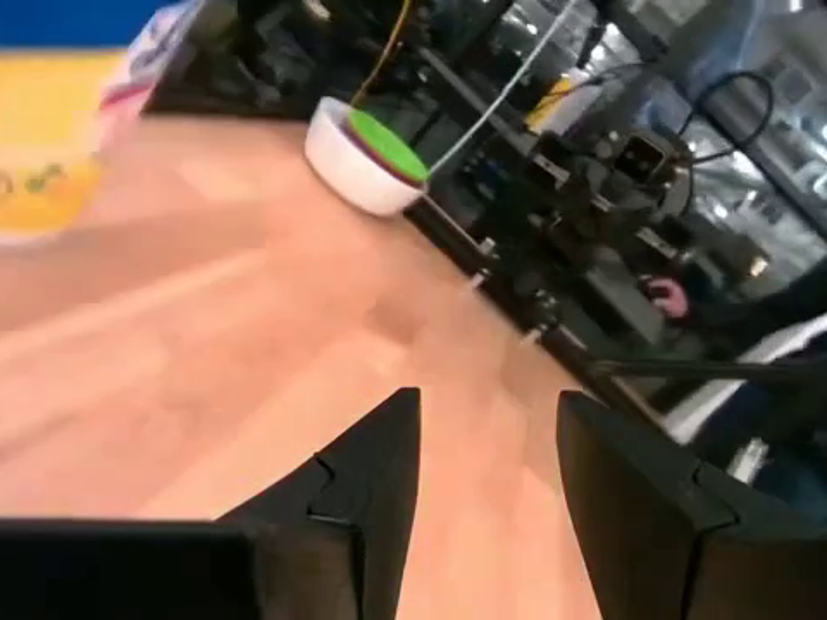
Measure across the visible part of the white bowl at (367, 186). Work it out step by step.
Real size ≈ 15.0 cm
Edge pixels: (312, 118), (399, 213)
Size in pixels = √((399 − 312)² + (213 − 118)²) = 129 px
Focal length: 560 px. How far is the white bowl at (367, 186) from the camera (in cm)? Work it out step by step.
Distance from the camera = focal length × real size / size in pixels = 560 × 15.0 / 129 = 65.1 cm
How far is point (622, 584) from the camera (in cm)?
7.6
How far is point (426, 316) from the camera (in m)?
0.579
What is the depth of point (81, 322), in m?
0.276
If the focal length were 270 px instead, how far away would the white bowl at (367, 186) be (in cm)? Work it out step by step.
Distance from the camera = focal length × real size / size in pixels = 270 × 15.0 / 129 = 31.4 cm
